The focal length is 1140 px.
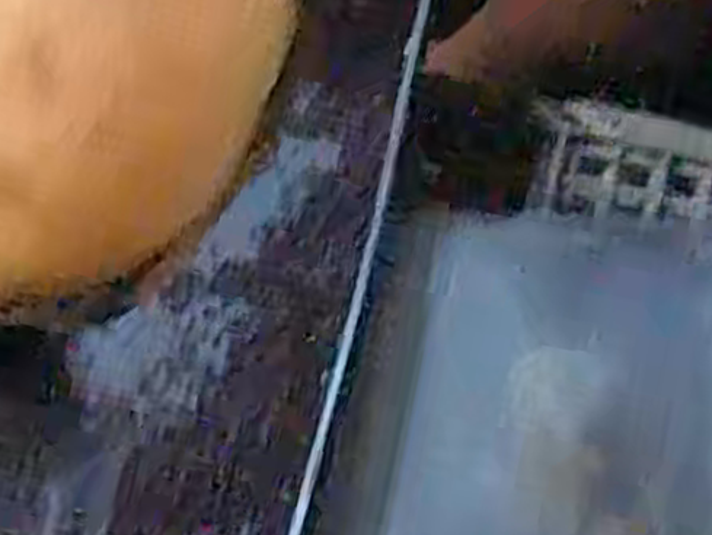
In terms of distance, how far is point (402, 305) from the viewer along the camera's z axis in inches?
18.29

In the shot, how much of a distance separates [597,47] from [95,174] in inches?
13.01

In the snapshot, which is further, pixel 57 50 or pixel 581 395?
pixel 581 395

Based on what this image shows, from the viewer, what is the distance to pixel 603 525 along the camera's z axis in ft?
1.434

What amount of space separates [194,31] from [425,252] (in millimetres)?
224

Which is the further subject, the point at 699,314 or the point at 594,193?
the point at 594,193

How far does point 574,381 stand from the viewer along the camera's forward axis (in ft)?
1.491

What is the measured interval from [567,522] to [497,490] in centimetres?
3.0

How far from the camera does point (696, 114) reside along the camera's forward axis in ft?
1.750

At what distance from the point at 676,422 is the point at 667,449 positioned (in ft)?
0.040

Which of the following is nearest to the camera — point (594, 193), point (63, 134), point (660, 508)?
point (63, 134)

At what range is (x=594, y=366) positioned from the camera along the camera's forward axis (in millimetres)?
457

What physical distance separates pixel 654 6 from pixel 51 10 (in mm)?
332

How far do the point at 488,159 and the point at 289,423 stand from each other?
162 millimetres

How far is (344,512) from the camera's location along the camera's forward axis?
446 millimetres

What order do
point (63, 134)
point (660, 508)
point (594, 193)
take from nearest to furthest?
point (63, 134) < point (660, 508) < point (594, 193)

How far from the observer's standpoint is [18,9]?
25.9 cm

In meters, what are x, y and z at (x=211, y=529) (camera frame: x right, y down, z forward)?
(-0.060, 0.110, 0.475)

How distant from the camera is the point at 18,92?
0.257m

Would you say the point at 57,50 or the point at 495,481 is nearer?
the point at 57,50

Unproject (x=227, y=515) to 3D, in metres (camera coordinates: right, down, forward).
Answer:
(-0.054, 0.104, 0.476)

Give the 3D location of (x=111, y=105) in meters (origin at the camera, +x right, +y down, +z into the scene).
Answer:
(-0.054, -0.035, 0.257)

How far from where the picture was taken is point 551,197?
0.533 metres
